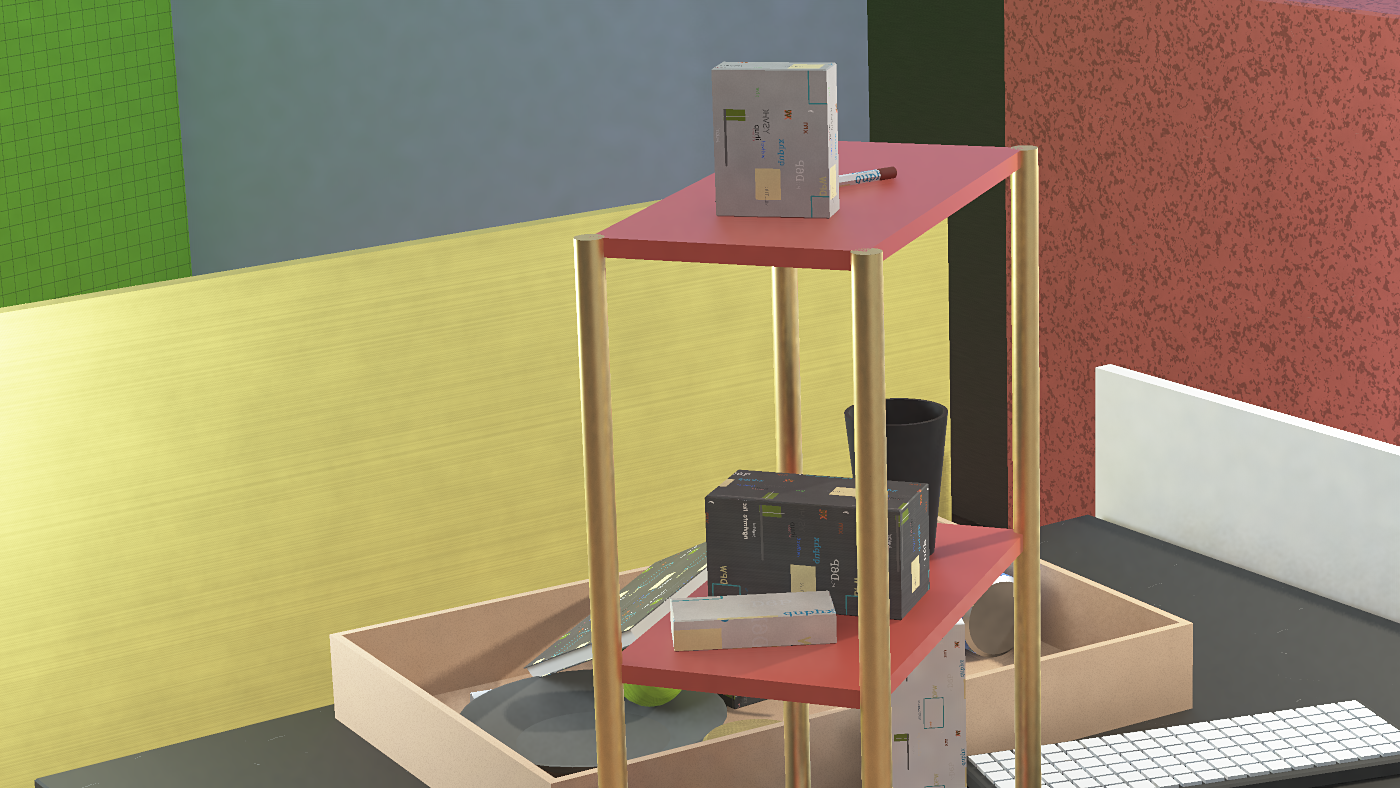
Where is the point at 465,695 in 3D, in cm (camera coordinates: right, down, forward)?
(-20.1, 25.9, 261.2)

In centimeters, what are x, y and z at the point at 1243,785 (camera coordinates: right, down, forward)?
(41.8, 30.1, 233.9)

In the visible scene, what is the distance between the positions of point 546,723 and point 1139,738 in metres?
0.490

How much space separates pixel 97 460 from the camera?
8.867ft

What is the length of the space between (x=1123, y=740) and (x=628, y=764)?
0.425 meters

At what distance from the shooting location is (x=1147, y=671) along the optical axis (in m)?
2.499

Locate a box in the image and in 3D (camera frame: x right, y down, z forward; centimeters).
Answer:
(775, 139), at (4.5, -15.3, 182.4)

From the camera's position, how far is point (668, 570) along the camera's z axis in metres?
2.555

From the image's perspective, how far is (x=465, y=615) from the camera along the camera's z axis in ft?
8.575

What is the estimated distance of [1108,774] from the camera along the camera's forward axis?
7.736 ft

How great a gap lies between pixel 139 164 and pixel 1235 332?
10.967ft

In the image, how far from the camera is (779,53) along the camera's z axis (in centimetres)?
561.5

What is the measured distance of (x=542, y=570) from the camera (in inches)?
117.78

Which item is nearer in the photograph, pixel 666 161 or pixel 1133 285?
pixel 1133 285

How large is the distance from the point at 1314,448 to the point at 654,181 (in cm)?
317.1

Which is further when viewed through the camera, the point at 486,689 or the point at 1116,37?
the point at 1116,37

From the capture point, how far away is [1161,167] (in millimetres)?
3919

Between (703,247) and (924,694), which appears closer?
(703,247)
